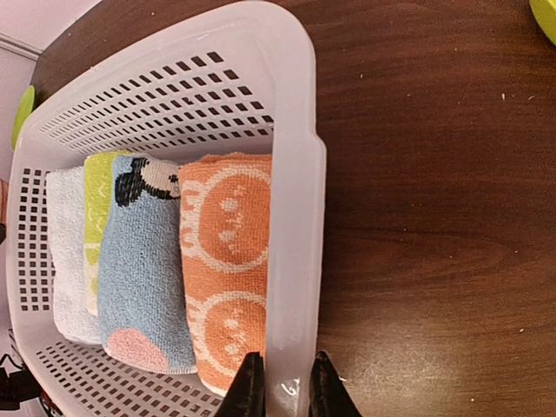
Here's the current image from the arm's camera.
(1) Suppose another picture is butted against this photo's right edge. Is the yellow-green towel near <97, 164> nearer that shared border than the opposite edge? Return JSON.
Solution: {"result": "no"}
(2) To find the light blue terry towel near <142, 299> in a copy of this photo flipped top-to-bottom, should you look on the left or right? Return JSON.
Solution: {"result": "left"}
(3) Turned upside down by a half turn, would the image show the light blue terry towel near <142, 299> in its left half? Return JSON.
Solution: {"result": "no"}
(4) Suppose the arm on whichever side of the frame is closer handles the yellow-green towel near <97, 164>. Is that the left-side arm? Return JSON.
Solution: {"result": "yes"}
